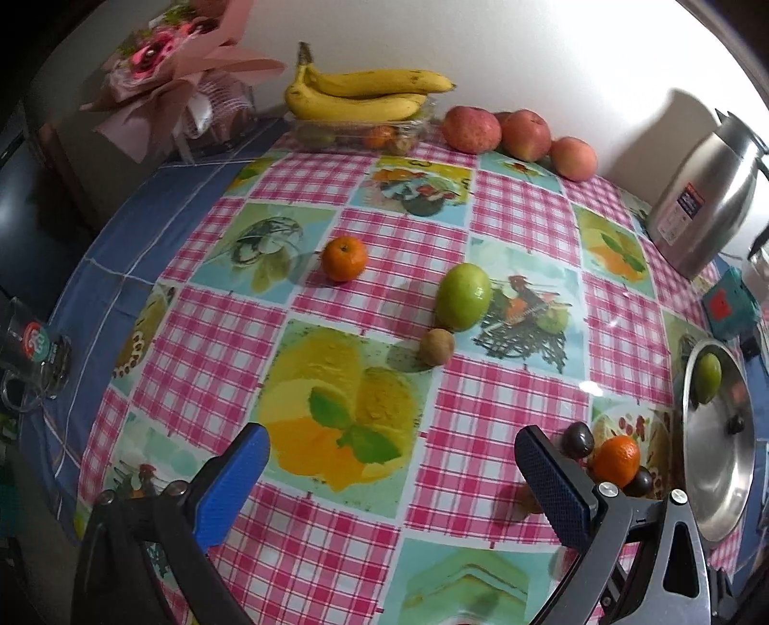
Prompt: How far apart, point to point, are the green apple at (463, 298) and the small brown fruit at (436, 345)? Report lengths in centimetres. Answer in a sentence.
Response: Between the green apple at (463, 298) and the small brown fruit at (436, 345), the distance is 3.6 centimetres.

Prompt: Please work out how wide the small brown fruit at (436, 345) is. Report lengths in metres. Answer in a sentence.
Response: From the image, the width of the small brown fruit at (436, 345) is estimated at 0.023 metres.

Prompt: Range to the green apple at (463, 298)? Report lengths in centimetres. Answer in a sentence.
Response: The green apple at (463, 298) appears at a camera distance of 18.9 centimetres.

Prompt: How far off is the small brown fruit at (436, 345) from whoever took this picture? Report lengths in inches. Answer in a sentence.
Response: Looking through the camera, the small brown fruit at (436, 345) is about 7.4 inches away.

